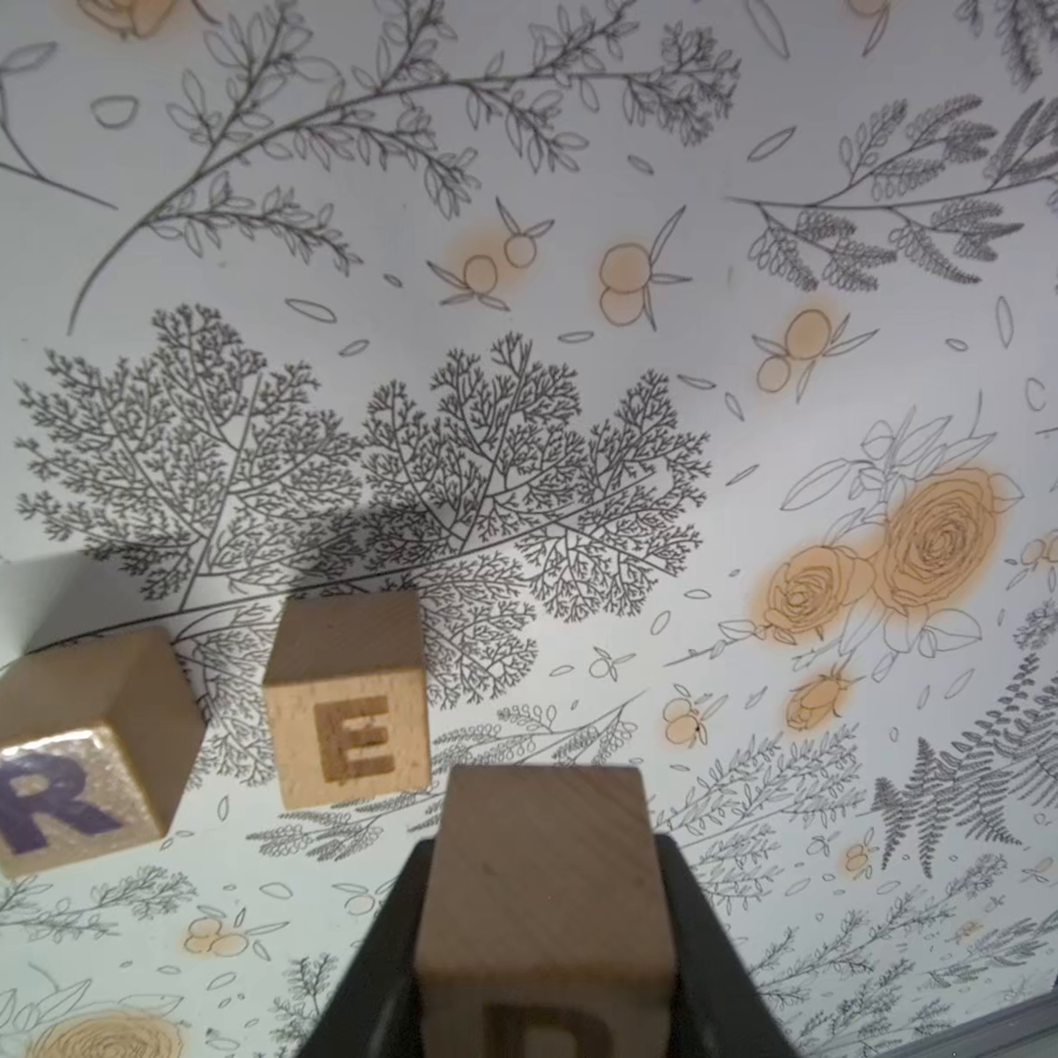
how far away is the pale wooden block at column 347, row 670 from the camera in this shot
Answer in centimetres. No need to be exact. Looks like 11cm.
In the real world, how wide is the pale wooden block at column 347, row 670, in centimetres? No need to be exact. Roughly 3cm.
